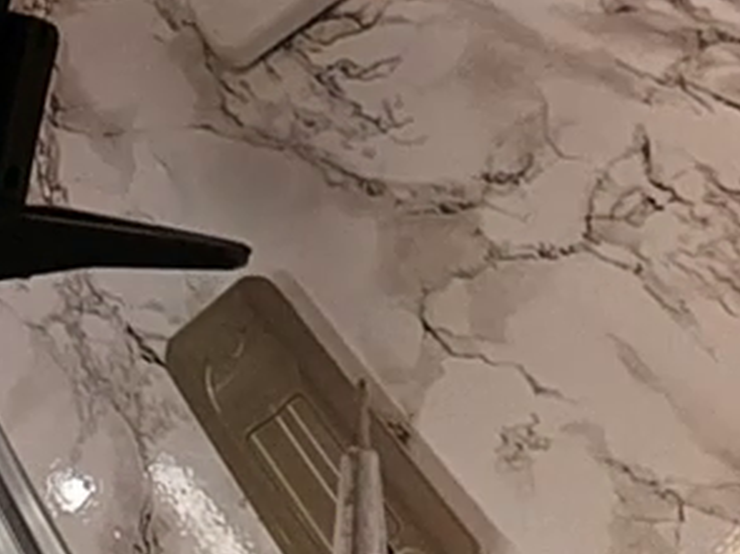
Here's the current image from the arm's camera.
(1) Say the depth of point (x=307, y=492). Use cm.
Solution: 26.2cm
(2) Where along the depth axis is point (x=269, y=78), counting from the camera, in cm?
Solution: 35.8cm
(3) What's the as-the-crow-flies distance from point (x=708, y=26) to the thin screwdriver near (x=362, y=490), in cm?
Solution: 24.6cm
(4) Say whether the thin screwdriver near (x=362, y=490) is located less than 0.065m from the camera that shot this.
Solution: no
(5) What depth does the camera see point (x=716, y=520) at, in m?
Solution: 0.231m
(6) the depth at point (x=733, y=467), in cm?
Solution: 23.5cm
